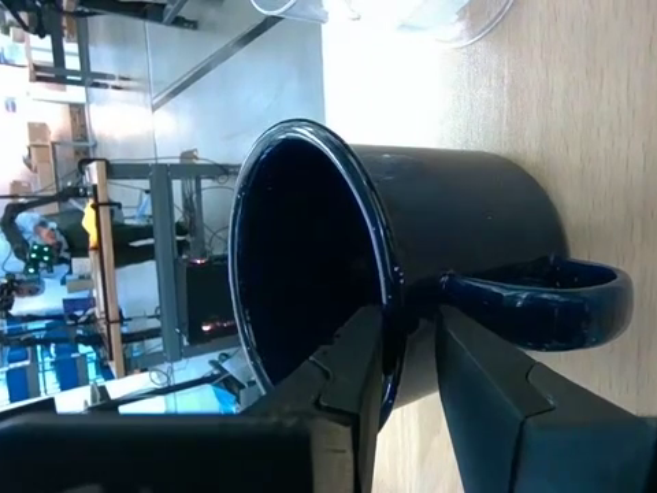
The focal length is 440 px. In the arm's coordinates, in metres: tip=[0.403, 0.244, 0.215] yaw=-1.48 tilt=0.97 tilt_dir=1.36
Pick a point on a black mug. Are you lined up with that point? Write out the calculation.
Black mug: pixel (397, 228)
Going straight down, the gripper lands at: (416, 327)
Error right in the image ≈ -0.008 m
Error up in the image ≈ 0.024 m
Image right, in the arm's axes = (cos(yaw), sin(yaw)) = (cos(-1.48), sin(-1.48)) = (0.091, -0.996)
Image up, in the arm's axes = (-sin(yaw), cos(yaw)) = (0.996, 0.091)
Move = error right × image right + error up × image up = -0.008 × (0.091, -0.996) + 0.024 × (0.996, 0.091) = (0.023, 0.010) m
New position = tip + move = (0.403, 0.244) + (0.023, 0.010) = (0.426, 0.254) m
Distance to move = √(0.023² + 0.010²) = 0.025 m
Lined up (within 0.02 m)? 0.025 ≥ 0.02, so no
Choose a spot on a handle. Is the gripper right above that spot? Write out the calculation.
Handle: pixel (553, 301)
Going straight down, the gripper lands at: (416, 327)
Error right in the image ≈ 0.025 m
Error up in the image ≈ 0.008 m
Image right, in the arm's axes = (cos(yaw), sin(yaw)) = (cos(-1.48), sin(-1.48)) = (0.091, -0.996)
Image up, in the arm's axes = (-sin(yaw), cos(yaw)) = (0.996, 0.091)
Move = error right × image right + error up × image up = 0.025 × (0.091, -0.996) + 0.008 × (0.996, 0.091) = (0.010, -0.024) m
New position = tip + move = (0.403, 0.244) + (0.010, -0.024) = (0.413, 0.220) m
Distance to move = √(0.010² + (-0.024)²) = 0.026 m
Lined up (within 0.02 m)? 0.026 ≥ 0.02, so no
